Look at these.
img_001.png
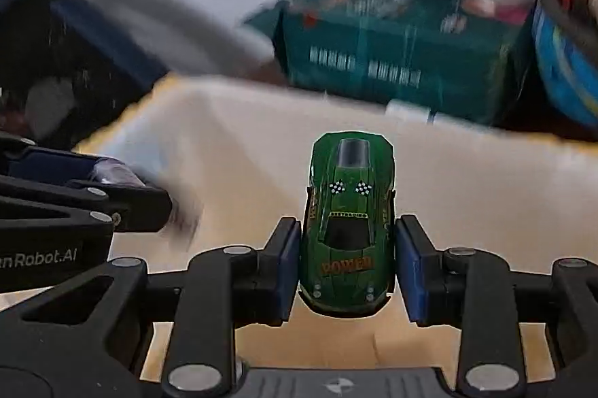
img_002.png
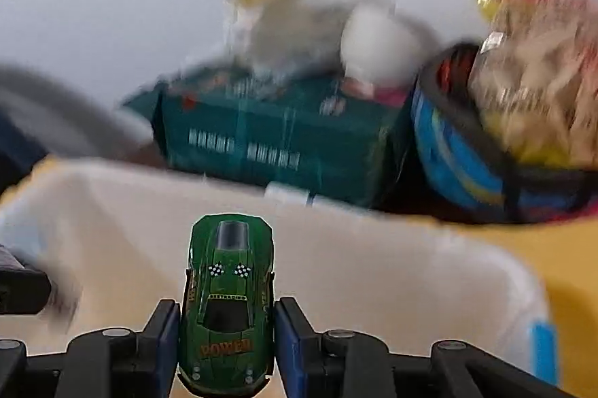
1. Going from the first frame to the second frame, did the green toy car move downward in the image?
yes
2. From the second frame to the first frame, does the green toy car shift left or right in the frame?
right
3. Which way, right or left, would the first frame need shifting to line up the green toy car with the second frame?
left
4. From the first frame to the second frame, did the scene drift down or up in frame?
down
